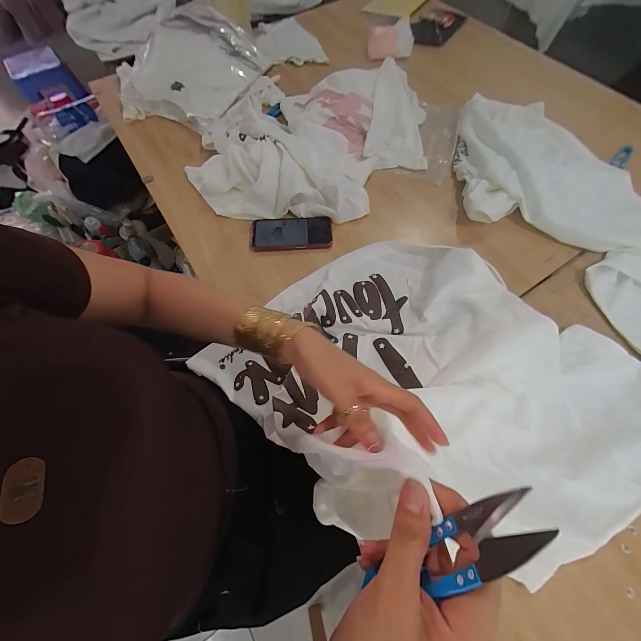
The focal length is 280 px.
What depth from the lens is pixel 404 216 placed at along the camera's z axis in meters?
0.60

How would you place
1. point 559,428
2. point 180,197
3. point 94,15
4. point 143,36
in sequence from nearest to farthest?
1. point 559,428
2. point 180,197
3. point 143,36
4. point 94,15

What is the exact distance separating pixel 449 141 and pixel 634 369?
0.58 meters

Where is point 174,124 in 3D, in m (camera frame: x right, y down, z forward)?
(-0.393, -0.526, 0.749)

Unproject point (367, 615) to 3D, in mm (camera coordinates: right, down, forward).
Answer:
(23, 146, 138)

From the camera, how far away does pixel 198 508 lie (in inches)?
11.12

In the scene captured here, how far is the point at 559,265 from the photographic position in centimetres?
53.4

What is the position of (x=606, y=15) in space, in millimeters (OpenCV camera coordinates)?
(1175, -1254, 1144)

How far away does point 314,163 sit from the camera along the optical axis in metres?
0.58

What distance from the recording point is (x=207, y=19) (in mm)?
787

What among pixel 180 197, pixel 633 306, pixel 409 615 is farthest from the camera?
pixel 180 197

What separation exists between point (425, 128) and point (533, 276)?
45.7 cm

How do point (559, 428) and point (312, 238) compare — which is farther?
point (312, 238)

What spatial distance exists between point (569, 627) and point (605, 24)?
6.638ft

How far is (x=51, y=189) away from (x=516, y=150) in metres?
1.29

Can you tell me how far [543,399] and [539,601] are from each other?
0.808ft

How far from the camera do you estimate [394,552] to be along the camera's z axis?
0.483ft

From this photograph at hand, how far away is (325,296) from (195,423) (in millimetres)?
286

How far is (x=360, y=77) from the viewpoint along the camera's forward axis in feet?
2.07

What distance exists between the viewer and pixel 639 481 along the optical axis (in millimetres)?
369

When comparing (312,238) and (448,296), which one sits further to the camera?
(312,238)

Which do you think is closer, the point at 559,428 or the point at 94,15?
the point at 559,428

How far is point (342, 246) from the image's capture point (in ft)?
1.85
